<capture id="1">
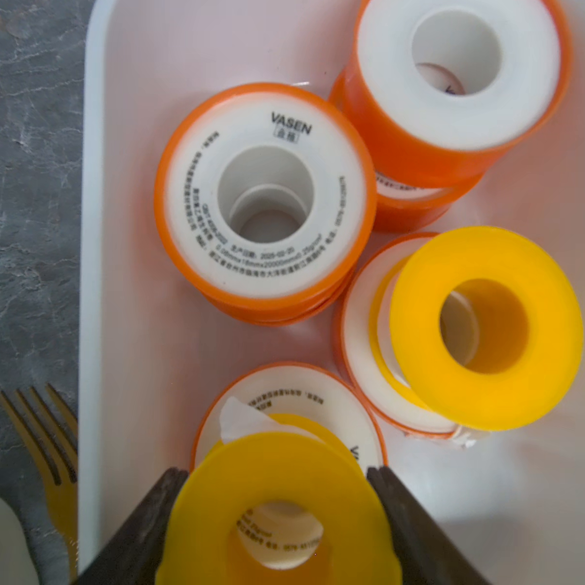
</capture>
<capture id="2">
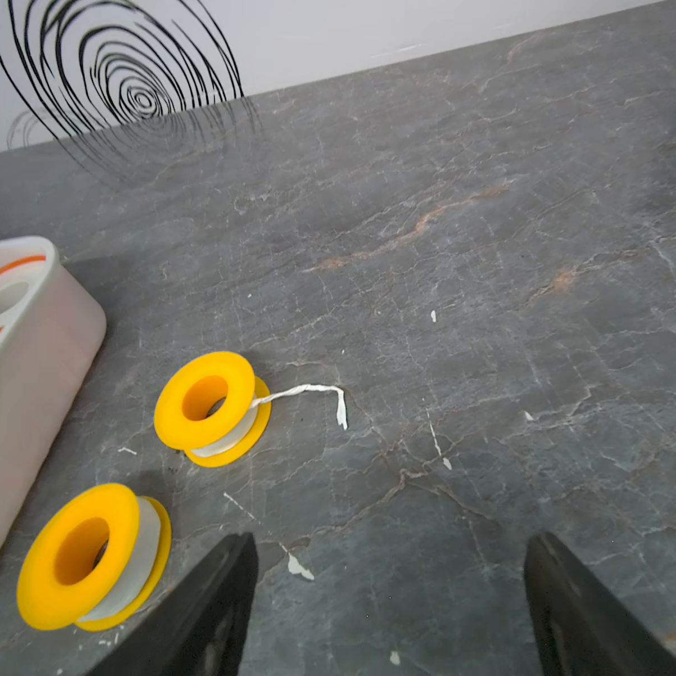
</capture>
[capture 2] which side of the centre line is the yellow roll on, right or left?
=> Left
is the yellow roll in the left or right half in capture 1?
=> Right
